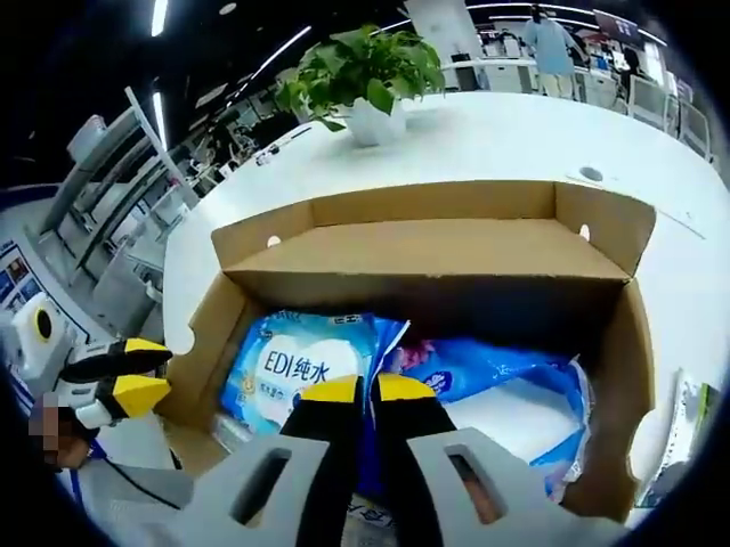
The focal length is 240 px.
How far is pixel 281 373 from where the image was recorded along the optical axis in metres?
0.163

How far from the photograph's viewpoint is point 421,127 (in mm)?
511

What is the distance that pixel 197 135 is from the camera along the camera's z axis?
3732 mm

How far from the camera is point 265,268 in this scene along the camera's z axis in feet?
0.548

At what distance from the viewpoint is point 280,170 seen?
2.287ft

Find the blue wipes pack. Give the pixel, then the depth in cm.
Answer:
[299,367], 15.8 cm

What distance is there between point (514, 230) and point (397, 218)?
0.129m

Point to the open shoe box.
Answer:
(428,245)

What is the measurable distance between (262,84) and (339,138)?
5405 millimetres

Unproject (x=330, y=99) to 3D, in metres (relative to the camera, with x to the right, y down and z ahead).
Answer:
(-0.073, -0.344, 0.395)

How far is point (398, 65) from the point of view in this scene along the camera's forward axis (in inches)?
13.51

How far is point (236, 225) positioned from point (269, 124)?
2833mm

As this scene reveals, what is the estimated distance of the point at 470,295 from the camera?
106 mm

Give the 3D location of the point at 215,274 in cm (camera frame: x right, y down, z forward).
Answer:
(-29.4, 0.8, 40.3)

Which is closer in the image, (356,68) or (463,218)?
(463,218)

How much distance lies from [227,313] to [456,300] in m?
0.192

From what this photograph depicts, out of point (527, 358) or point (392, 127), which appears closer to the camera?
point (527, 358)

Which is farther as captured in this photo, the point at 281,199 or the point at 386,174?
the point at 281,199

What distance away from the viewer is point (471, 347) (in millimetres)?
116
